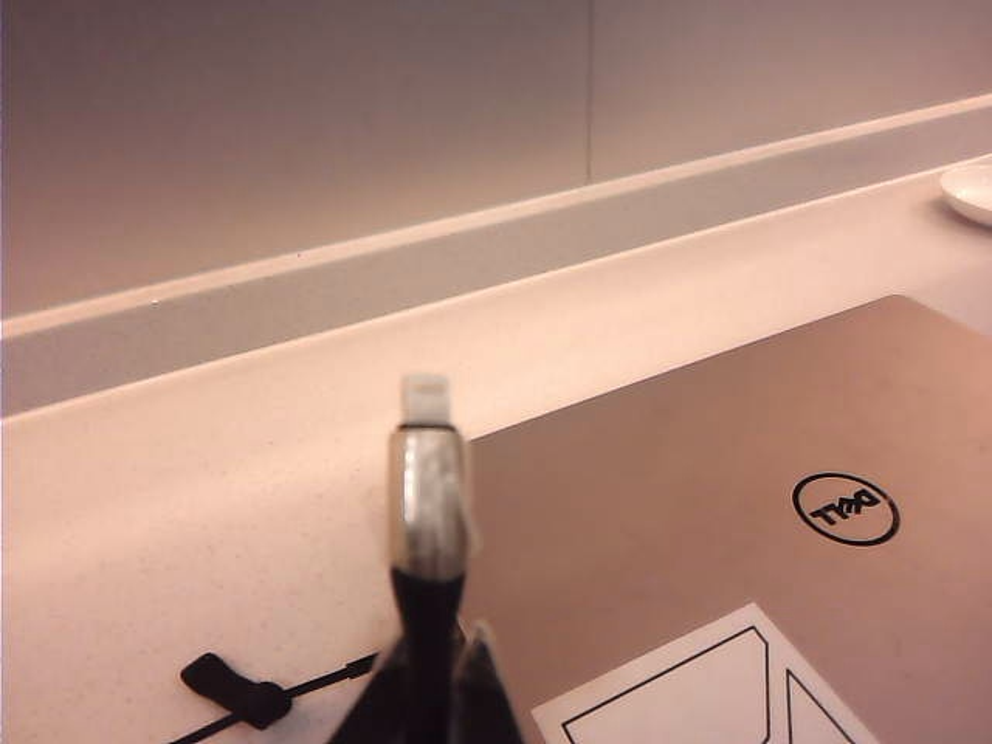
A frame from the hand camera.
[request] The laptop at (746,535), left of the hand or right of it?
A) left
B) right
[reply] B) right
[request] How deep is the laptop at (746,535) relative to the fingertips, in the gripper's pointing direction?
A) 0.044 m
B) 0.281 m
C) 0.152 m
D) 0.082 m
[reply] C) 0.152 m
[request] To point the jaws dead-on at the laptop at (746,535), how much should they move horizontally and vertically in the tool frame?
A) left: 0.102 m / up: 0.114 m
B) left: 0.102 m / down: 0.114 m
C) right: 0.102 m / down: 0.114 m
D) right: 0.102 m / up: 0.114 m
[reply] C) right: 0.102 m / down: 0.114 m
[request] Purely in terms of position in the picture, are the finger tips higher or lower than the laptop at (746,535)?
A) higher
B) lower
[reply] B) lower
